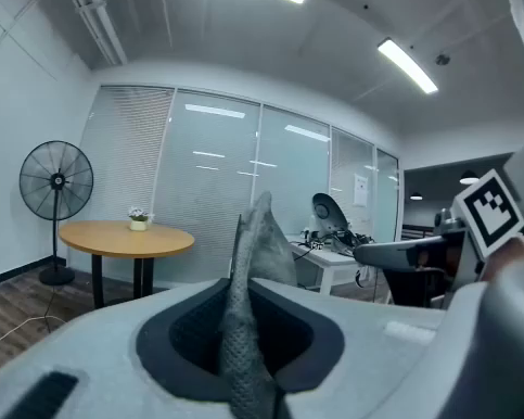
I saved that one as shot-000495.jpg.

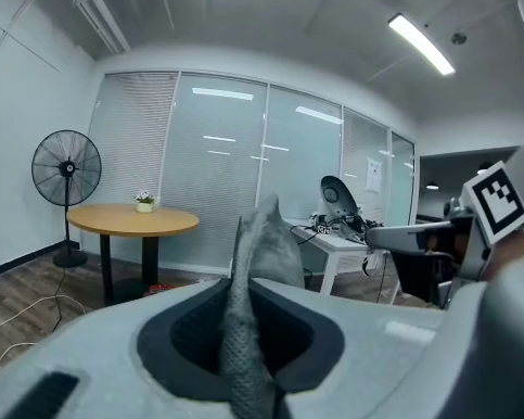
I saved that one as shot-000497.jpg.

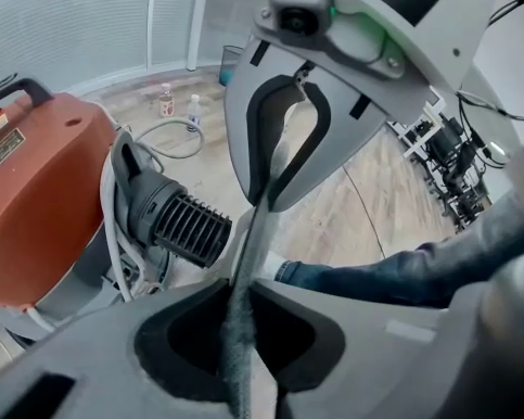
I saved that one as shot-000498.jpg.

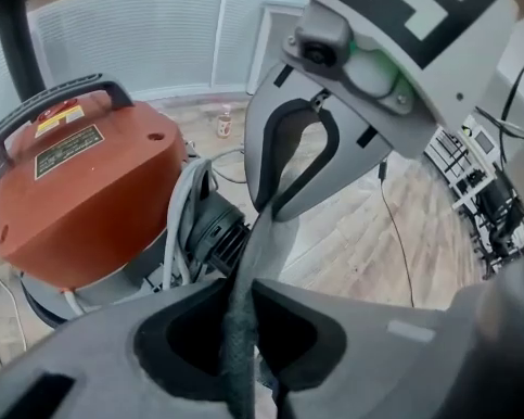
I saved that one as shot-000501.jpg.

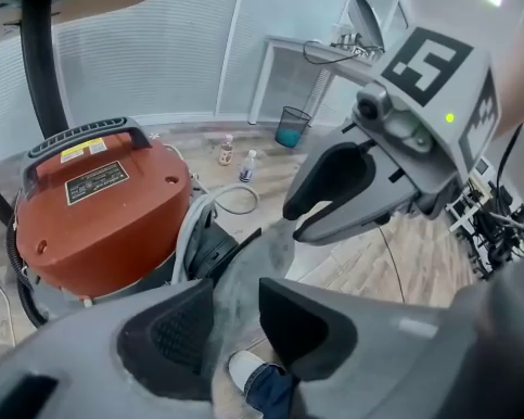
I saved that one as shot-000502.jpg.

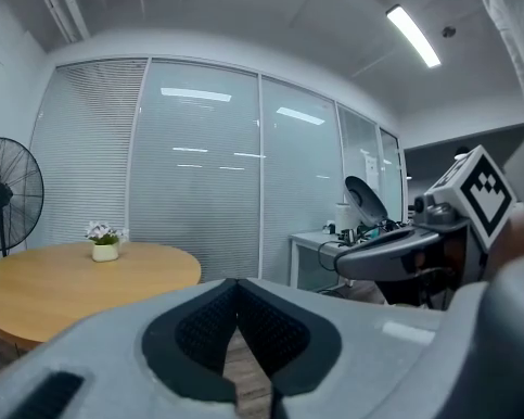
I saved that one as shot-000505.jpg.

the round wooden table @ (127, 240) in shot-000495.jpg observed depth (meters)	0.77
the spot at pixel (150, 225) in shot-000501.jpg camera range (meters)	0.10
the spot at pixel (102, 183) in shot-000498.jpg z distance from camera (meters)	0.08
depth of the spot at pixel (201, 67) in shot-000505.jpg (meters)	1.16
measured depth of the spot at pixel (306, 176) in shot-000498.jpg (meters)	0.11
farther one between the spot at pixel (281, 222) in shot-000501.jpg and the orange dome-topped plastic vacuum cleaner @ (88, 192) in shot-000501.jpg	spot at pixel (281, 222) in shot-000501.jpg
